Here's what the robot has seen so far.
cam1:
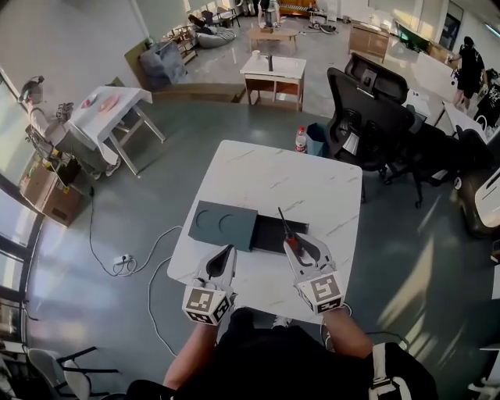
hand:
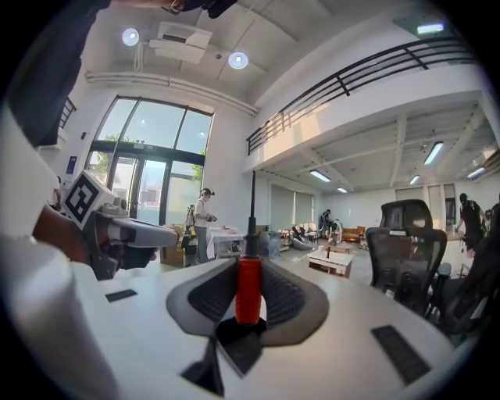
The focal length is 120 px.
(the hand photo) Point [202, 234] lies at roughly 194 cm from the camera.
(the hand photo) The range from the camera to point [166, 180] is 275 cm.
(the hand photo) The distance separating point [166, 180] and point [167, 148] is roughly 96 cm.
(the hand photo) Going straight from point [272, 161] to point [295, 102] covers 158 cm.
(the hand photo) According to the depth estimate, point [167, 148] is 274 cm from the camera.
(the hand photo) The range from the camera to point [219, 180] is 337 cm.
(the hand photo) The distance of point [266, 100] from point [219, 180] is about 327 cm.
